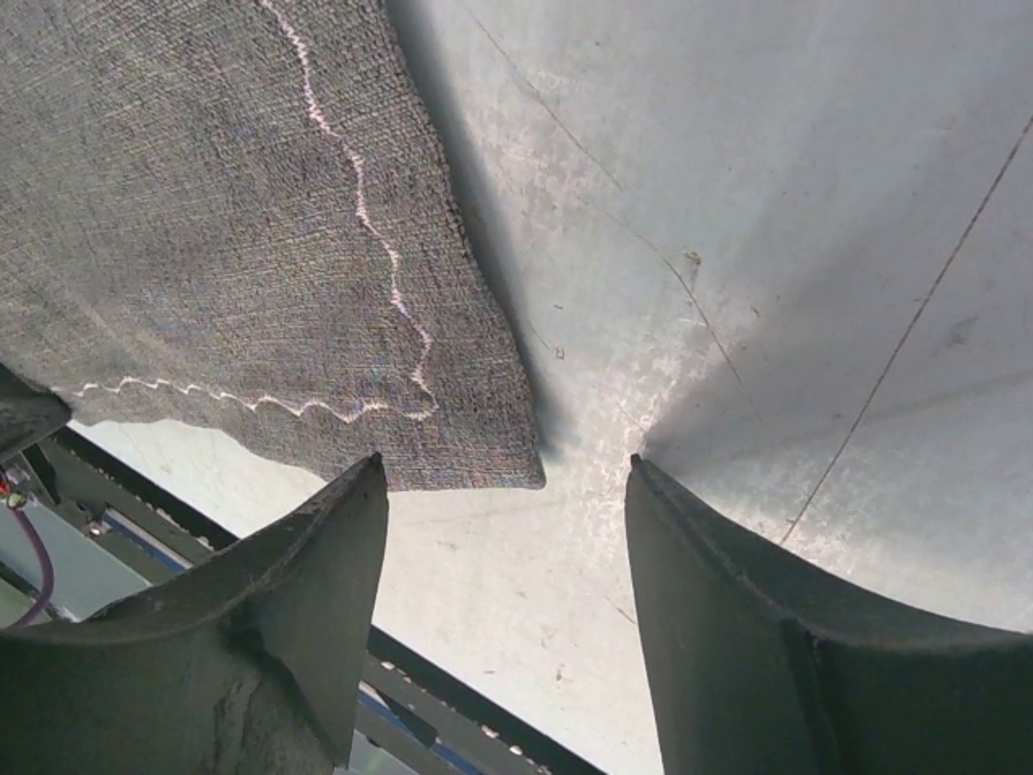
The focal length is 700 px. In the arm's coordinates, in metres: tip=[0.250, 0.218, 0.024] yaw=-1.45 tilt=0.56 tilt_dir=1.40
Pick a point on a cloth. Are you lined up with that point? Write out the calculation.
Cloth: pixel (140, 171)
Spot straight below the gripper: (528, 438)
Offset right in the image ≈ -0.105 m
Offset up in the image ≈ 0.040 m
Image right, in the arm's axes = (cos(yaw), sin(yaw)) = (cos(-1.45), sin(-1.45)) = (0.121, -0.993)
Image up, in the arm's axes = (-sin(yaw), cos(yaw)) = (0.993, 0.121)
Move = offset right × image right + offset up × image up = -0.105 × (0.121, -0.993) + 0.040 × (0.993, 0.121) = (0.027, 0.109) m
New position = tip + move = (0.250, 0.218) + (0.027, 0.109) = (0.277, 0.327) m
Length of the move = √(0.027² + 0.109²) = 0.112 m
Lined up (within 0.02 m)? 0.112 ≥ 0.02, so no
